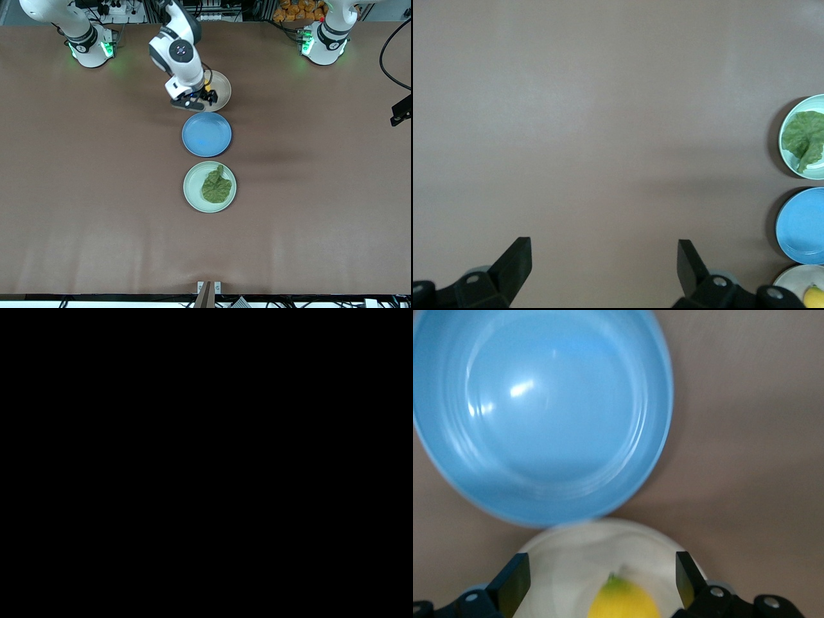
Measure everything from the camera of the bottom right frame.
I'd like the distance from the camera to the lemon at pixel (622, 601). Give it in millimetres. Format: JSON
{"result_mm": 211}

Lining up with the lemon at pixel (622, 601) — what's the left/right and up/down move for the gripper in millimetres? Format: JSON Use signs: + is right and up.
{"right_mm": 13, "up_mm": -62}

